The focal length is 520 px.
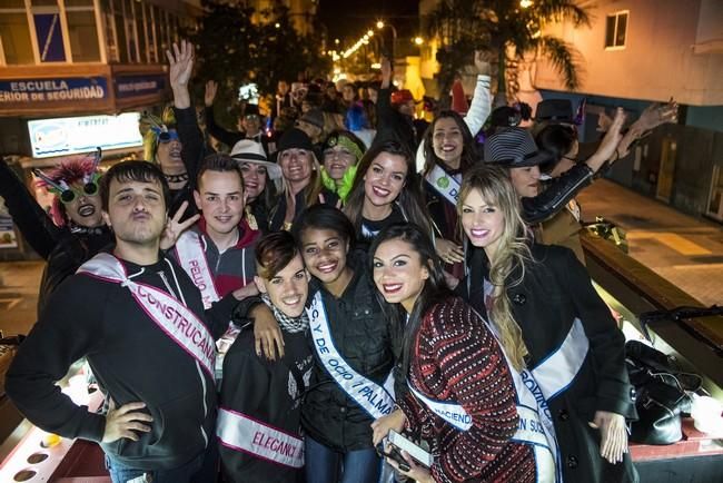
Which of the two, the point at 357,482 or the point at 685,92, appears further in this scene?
the point at 685,92

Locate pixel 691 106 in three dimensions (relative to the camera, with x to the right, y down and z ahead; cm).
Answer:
(939, -385, 1488)

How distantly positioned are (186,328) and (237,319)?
440 millimetres

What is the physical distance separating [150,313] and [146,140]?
11.7 ft

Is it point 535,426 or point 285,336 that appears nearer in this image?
point 535,426

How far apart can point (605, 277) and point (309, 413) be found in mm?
3237

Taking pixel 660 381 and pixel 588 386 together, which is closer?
pixel 588 386

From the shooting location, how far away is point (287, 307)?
9.46 feet

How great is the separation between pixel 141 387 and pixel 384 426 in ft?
3.94

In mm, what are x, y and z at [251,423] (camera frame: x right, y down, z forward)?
(-569, 944, 2713)

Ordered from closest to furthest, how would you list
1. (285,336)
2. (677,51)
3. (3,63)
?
(285,336) < (3,63) < (677,51)

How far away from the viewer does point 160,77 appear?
16281mm

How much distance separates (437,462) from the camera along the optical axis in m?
2.37

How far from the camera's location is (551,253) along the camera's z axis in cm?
254

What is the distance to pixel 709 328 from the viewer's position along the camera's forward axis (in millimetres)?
3646

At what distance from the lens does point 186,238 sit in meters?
3.65

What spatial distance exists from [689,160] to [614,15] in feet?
17.7

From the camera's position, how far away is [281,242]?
283cm

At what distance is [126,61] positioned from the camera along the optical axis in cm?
1369

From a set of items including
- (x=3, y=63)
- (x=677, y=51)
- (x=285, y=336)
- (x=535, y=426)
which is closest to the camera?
(x=535, y=426)

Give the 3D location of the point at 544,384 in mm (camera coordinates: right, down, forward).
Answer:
(898, 702, 2566)

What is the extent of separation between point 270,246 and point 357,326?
654mm

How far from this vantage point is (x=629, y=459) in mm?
2607
